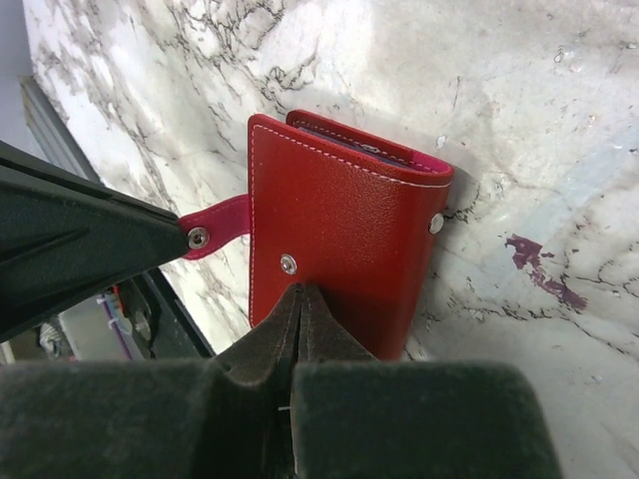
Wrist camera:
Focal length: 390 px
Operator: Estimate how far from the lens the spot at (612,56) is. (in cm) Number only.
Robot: 8.3
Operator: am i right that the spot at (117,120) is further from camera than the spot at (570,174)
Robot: yes
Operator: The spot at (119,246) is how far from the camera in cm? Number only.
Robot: 14.5
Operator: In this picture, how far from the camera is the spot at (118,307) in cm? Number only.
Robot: 44.4
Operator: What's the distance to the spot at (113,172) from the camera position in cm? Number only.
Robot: 33.8
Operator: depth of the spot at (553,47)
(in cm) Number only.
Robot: 9.0
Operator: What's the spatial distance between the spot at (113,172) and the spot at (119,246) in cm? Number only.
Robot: 22.9
